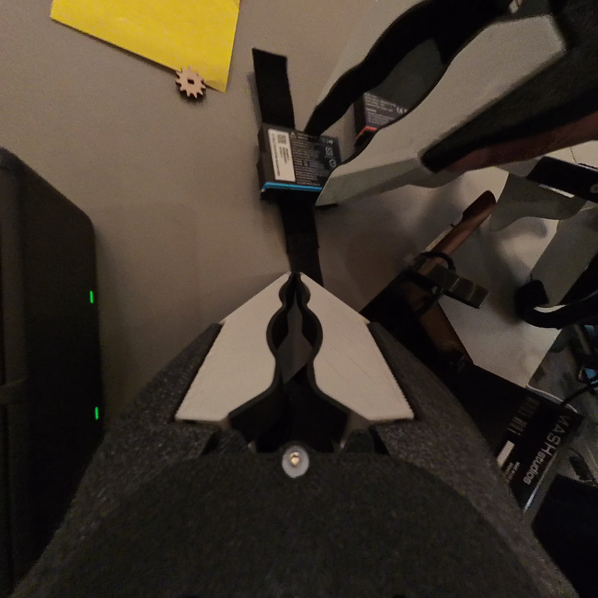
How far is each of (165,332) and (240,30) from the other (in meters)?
0.179

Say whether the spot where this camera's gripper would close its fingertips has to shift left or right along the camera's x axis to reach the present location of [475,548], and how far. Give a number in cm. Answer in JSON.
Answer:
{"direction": "right", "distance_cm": 2.9}

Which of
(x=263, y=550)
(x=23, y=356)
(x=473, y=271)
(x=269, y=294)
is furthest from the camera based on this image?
(x=473, y=271)

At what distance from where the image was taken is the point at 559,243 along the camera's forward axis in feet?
0.703

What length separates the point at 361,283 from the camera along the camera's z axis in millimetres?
176

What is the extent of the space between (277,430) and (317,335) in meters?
0.088

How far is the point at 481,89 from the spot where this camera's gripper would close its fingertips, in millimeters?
107

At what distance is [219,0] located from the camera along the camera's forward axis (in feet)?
0.465

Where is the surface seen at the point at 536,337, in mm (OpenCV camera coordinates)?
(241, 39, 254)

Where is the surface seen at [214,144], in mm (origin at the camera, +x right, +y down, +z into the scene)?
(-47, -86, 140)

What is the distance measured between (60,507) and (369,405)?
0.102 meters

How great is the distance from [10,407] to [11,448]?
10mm

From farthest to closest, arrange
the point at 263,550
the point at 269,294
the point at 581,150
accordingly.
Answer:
1. the point at 581,150
2. the point at 269,294
3. the point at 263,550

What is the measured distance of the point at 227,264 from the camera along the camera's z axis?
14.2 centimetres

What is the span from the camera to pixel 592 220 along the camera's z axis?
0.630 feet

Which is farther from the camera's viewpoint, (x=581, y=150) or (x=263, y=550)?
(x=581, y=150)

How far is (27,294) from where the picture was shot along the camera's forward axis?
0.069 meters

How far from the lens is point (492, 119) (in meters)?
0.079

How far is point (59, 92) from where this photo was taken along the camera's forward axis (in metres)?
0.115

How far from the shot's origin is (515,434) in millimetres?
171

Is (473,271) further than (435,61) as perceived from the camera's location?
Yes

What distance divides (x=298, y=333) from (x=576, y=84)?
0.141 m

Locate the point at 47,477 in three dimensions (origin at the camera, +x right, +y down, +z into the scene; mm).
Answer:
(-74, 52, 74)

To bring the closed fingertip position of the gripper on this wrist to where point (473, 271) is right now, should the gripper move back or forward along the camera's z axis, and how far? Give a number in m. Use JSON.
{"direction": "forward", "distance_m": 0.069}

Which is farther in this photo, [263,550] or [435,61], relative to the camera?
[435,61]

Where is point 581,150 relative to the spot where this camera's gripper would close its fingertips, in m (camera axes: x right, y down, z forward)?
(0.332, -0.160, 0.142)

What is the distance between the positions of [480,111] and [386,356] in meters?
0.085
